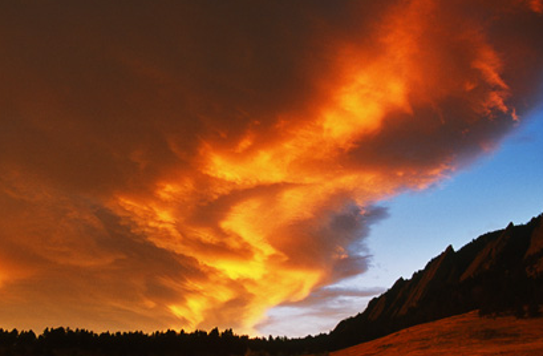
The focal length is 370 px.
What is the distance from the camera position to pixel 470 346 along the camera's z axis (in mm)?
67048

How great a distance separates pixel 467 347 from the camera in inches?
2596

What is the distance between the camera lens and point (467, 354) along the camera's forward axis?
179 feet

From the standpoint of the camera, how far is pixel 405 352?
76172mm

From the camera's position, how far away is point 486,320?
85857mm

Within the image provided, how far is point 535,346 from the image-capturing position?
51.2m

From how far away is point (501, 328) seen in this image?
75.5 m

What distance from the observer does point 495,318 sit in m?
86.2

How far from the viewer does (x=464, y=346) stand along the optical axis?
225ft
